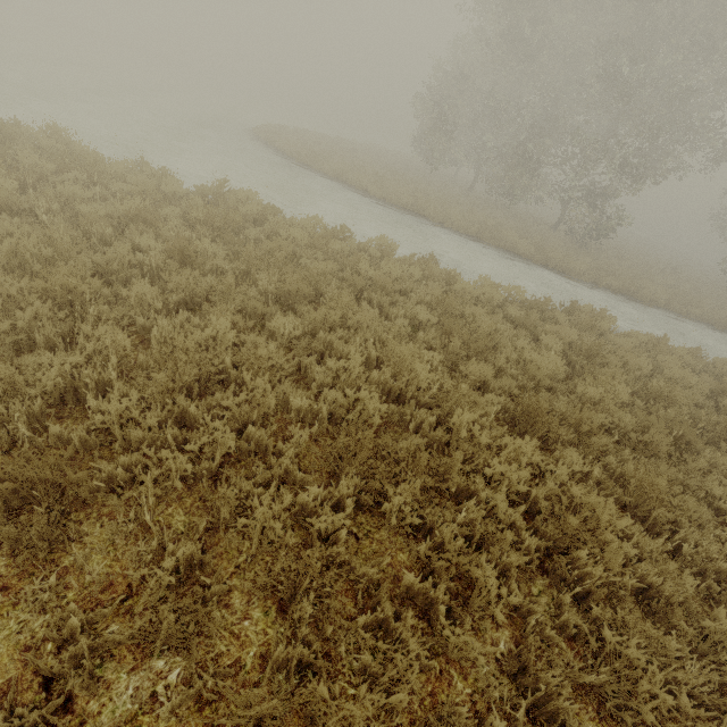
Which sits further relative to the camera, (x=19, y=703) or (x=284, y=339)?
(x=284, y=339)

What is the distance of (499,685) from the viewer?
2.80 metres

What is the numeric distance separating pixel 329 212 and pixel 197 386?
36.7 feet

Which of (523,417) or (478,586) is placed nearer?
(478,586)

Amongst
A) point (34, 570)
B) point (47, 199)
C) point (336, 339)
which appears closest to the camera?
point (34, 570)

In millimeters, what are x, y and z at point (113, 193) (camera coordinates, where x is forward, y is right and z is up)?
(7949, -5478, 3714)

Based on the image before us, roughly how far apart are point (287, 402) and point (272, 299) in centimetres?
269

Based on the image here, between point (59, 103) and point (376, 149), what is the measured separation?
26655 mm

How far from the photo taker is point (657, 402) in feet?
23.1

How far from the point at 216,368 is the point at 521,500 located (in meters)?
3.94

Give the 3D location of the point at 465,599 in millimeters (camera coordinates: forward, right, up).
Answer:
(3264, 913, -2116)

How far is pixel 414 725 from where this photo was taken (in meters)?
2.47

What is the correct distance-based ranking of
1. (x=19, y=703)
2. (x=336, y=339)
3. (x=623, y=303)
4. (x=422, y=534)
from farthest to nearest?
(x=623, y=303) → (x=336, y=339) → (x=422, y=534) → (x=19, y=703)

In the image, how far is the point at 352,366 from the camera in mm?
4770

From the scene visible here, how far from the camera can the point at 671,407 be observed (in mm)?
7000

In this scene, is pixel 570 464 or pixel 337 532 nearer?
pixel 337 532

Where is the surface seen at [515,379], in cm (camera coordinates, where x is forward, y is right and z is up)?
(611, 255, -28)

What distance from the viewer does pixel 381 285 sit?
24.5 ft

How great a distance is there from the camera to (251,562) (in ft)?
9.79

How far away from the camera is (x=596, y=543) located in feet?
12.5

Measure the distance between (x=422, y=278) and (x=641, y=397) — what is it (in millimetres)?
5436
